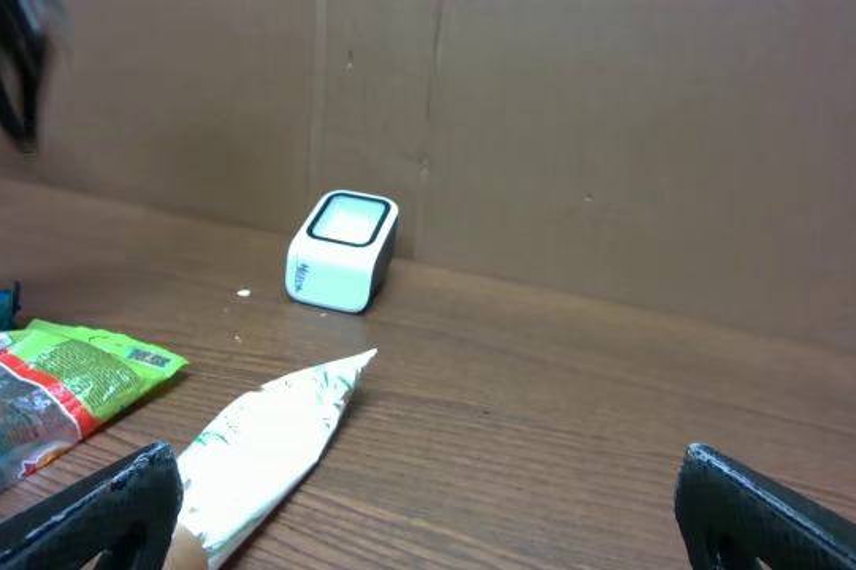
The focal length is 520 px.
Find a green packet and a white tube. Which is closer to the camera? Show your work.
Green packet: at (37, 382), depth ≈ 32.5 cm
White tube: at (256, 452), depth ≈ 29.4 cm
Comparison: 29.4 < 32.5
Closer: white tube
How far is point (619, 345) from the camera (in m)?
0.525
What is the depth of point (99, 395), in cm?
33.6
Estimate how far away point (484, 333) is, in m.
0.516
